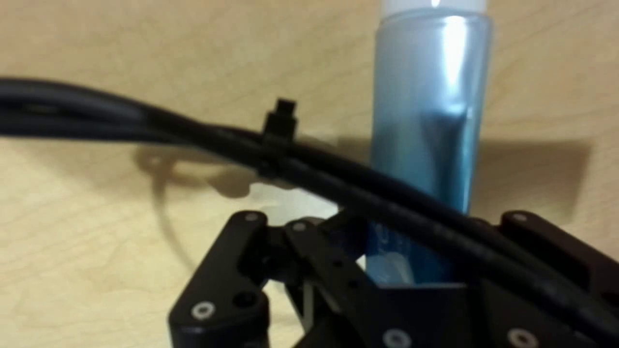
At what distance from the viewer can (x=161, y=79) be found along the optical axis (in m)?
0.136

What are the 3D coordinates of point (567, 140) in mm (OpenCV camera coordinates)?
(120, -16, 167)

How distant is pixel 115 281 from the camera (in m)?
0.177

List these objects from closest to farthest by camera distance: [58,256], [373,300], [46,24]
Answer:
[373,300] → [46,24] → [58,256]

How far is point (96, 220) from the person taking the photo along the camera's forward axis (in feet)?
0.528

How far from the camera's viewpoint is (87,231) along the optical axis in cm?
16.3

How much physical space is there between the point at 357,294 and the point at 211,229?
103mm

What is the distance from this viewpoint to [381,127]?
14.4 centimetres

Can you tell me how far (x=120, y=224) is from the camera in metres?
0.163

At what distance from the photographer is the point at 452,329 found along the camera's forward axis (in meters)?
0.082

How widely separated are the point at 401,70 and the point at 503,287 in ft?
0.269

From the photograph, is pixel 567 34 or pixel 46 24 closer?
pixel 46 24

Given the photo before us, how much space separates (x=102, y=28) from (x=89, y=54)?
0.44 inches

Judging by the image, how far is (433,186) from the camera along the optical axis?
0.458 ft

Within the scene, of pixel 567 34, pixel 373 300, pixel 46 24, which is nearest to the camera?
pixel 373 300

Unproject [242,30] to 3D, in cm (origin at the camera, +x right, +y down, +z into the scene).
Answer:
(-2.6, -5.4, 13.2)

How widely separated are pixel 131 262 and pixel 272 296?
0.240ft

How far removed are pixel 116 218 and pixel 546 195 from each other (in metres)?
0.209

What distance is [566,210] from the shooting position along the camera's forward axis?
186 millimetres

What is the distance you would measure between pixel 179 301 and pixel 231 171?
2.99 inches

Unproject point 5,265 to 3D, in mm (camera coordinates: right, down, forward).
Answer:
(-143, 42, 166)

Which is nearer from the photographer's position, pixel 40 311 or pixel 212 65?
pixel 212 65

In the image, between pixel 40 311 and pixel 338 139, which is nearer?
pixel 338 139
